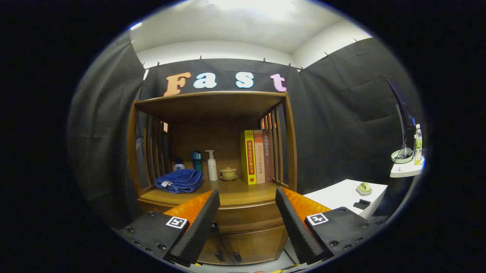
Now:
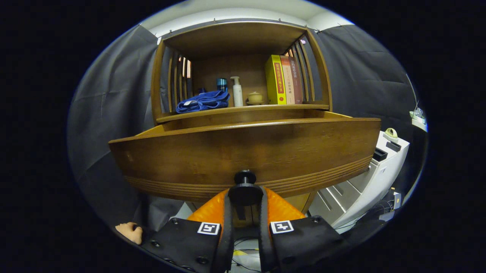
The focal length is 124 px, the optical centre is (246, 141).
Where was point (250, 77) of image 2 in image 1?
[226, 145]
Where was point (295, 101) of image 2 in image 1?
[265, 179]
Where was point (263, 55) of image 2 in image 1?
[239, 122]
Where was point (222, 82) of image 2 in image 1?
[197, 156]
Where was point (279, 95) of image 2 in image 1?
[250, 176]
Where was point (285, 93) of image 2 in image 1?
[255, 174]
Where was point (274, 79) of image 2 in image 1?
[246, 159]
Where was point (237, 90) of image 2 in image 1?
[211, 165]
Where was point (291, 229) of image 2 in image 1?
on the gripper
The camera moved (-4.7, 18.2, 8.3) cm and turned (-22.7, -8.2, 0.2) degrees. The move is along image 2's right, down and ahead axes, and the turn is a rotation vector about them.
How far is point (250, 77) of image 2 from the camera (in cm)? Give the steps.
Match in image 1: (226, 145)
Lens distortion: too large to triangulate
Depth ≈ 64.9 cm
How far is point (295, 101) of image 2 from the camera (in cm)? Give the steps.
Match in image 1: (265, 179)
Lens distortion: too large to triangulate
Depth ≈ 49.7 cm
